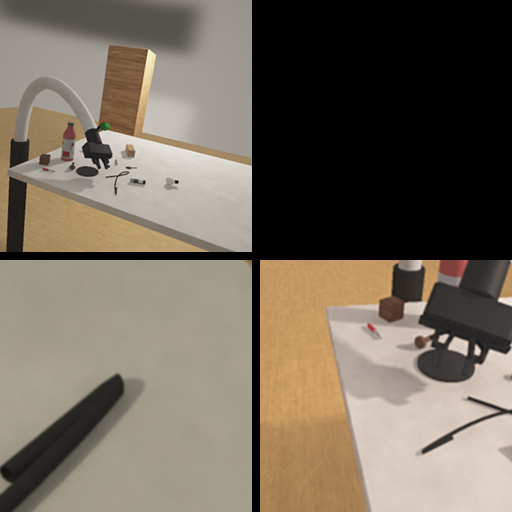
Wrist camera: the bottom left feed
distance from camera to the point at (128, 372), in millimeters?

276 millimeters.

Is the point at (75, 441) farther from the camera than the point at (190, 335)? Reply YES or NO.

NO.

What's the front-to-back distance from the point at (71, 423) to the point at (219, 331), relative to the camera, in millimeters?

45 millimeters.

I need the actual distance from the point at (71, 423) to the point at (128, 372), not the on-screen one. (Unit: millimeters)

32 millimeters.

How far back from the lens is the point at (182, 269), in millimeters?

314 millimeters.

